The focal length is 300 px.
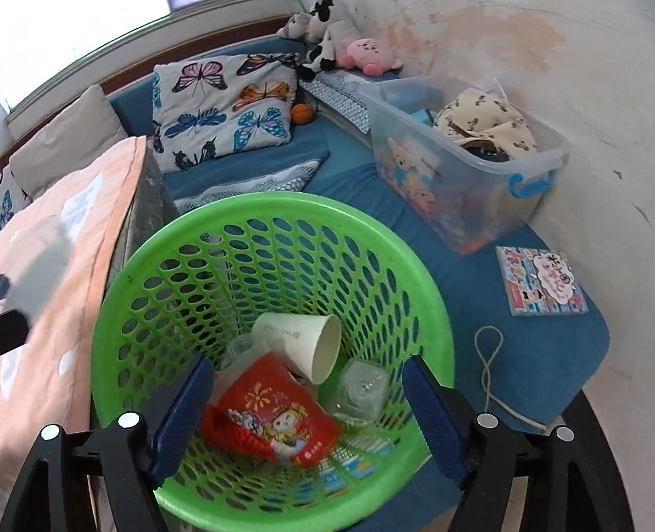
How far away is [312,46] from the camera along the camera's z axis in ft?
3.354

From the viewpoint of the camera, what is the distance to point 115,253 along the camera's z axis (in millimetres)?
272

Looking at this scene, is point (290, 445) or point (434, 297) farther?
point (290, 445)

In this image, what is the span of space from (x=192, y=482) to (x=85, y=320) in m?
0.177

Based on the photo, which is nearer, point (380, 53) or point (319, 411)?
point (319, 411)

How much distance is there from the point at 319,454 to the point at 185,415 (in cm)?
19.5

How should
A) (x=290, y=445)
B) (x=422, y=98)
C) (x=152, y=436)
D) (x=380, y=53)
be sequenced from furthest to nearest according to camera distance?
(x=380, y=53), (x=422, y=98), (x=290, y=445), (x=152, y=436)

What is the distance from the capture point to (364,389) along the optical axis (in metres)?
0.257

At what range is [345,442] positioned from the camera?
240mm

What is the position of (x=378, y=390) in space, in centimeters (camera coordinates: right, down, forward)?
(4.8, 11.2, 25.3)

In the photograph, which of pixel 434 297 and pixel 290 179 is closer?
pixel 434 297

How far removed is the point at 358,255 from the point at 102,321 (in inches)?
8.92

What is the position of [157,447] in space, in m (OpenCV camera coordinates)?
(-0.044, 0.047, 0.059)

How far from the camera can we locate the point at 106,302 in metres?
0.196

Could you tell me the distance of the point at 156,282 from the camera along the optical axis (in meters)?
0.237

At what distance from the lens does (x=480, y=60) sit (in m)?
0.554

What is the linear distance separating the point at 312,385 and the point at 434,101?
809mm

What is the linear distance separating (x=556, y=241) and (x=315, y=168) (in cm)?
67.6

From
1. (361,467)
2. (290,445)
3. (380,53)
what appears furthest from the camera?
(380,53)

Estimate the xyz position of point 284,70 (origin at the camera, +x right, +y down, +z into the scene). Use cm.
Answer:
(-15.6, -78.3, 100.4)

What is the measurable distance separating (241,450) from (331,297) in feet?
0.621

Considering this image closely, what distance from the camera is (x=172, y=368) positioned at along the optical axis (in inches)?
10.23

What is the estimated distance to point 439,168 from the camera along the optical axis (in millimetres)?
514
